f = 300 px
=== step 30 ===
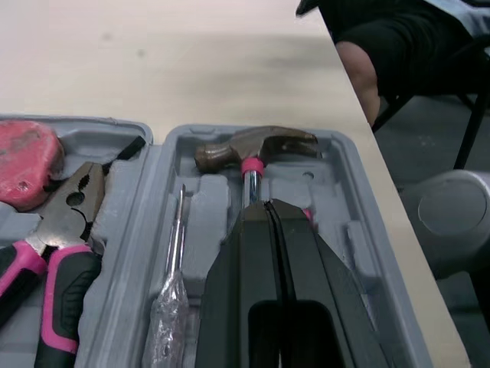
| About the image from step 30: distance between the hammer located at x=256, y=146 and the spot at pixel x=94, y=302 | 4.5 inches |
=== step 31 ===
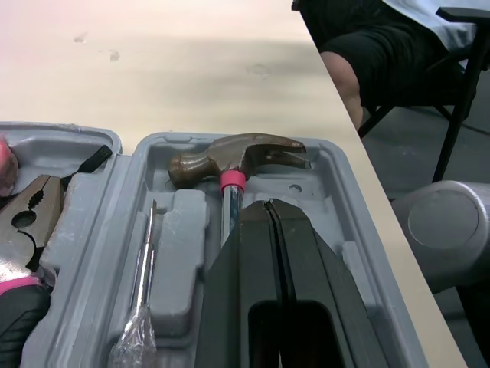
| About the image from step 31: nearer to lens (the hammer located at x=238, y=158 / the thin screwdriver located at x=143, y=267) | the thin screwdriver |
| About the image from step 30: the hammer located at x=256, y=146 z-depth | 7.1 inches |
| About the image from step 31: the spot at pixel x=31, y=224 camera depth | 5.0 inches |
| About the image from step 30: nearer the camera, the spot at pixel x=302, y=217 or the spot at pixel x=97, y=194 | the spot at pixel x=302, y=217 |
